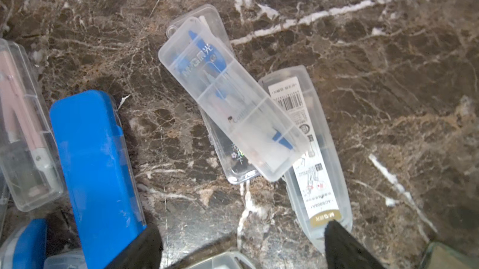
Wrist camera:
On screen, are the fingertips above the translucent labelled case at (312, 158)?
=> No.
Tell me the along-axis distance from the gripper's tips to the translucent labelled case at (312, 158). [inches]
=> 2.6 in.
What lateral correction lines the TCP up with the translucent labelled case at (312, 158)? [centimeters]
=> 5.5 cm to the right.
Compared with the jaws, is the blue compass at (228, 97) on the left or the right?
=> Left.
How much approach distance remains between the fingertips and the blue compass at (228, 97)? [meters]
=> 0.073 m.
